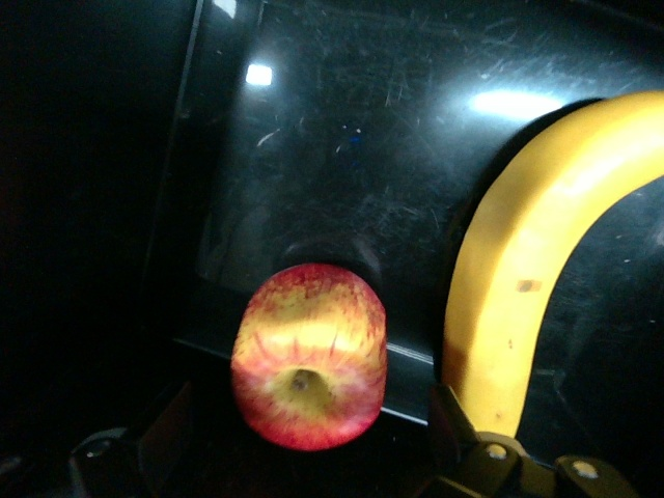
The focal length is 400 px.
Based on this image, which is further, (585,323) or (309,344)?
(585,323)

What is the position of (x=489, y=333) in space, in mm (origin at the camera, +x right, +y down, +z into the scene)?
(63, 33, 164)

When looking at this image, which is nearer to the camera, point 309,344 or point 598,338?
point 309,344

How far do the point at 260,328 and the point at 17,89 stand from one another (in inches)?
4.07

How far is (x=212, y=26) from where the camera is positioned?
0.18 m

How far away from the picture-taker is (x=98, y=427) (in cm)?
16.9

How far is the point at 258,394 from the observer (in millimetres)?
158

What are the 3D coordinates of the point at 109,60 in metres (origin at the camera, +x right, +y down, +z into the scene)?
(-0.079, -0.067, 0.139)

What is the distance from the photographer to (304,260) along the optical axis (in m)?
0.21

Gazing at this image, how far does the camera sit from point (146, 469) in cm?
11.4

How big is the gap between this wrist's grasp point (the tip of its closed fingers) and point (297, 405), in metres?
0.007

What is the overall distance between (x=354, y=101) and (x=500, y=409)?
5.95 inches

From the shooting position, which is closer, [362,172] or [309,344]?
[309,344]

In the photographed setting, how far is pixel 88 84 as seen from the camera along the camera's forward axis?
13.3cm

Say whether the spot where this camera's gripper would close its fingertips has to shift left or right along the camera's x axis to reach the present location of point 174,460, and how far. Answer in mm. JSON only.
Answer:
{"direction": "left", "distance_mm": 44}

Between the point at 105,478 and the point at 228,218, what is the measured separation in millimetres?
132

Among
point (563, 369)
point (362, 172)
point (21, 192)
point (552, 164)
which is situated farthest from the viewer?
point (563, 369)

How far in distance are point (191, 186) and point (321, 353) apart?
110mm

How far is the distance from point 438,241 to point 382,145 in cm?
5.4

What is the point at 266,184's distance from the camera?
19.8cm

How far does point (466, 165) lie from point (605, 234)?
0.250 ft

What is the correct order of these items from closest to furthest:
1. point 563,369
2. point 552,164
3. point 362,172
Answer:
point 552,164 → point 362,172 → point 563,369

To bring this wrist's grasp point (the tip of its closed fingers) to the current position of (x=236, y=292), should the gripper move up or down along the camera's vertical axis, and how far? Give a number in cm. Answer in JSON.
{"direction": "up", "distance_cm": 4.1}

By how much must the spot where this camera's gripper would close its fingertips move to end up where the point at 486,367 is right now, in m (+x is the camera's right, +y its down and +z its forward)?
(0.073, -0.014, 0.003)

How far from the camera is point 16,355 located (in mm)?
142

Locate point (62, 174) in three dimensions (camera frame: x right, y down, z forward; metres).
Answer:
(-0.092, -0.027, 0.135)

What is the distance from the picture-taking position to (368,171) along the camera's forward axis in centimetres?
19.3
